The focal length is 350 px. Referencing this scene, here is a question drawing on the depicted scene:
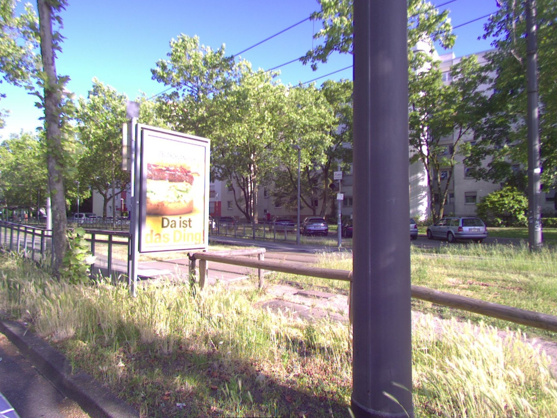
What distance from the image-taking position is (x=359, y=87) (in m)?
2.07

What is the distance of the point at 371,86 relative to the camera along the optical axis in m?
2.04

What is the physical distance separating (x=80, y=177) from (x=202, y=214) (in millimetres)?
45443

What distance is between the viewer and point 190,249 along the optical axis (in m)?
5.92

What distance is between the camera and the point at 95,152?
36549mm

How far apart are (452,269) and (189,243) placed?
6.67 meters

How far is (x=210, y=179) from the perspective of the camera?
6325 mm

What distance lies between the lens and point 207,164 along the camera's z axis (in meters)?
6.23

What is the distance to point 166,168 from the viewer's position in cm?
554

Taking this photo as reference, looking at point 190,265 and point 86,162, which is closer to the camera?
point 190,265

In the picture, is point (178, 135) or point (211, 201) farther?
point (211, 201)

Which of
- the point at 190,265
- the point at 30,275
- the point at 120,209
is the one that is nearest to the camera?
the point at 30,275

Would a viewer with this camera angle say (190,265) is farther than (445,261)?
No

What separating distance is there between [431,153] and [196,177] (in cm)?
3184

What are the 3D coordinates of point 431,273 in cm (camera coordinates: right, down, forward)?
(344, 142, 812)

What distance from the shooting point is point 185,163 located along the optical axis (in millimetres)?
5831

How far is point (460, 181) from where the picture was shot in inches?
1572

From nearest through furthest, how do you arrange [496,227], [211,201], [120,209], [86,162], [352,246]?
[211,201], [352,246], [496,227], [86,162], [120,209]

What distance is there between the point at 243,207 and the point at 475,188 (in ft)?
95.4

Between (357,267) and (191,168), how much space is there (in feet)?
16.6

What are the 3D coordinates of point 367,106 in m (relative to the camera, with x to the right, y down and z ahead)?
(0.51, -0.57, 2.05)

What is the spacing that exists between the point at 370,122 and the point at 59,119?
5.09 meters

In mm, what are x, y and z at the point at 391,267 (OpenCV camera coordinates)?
(2797, 1421, 8885)
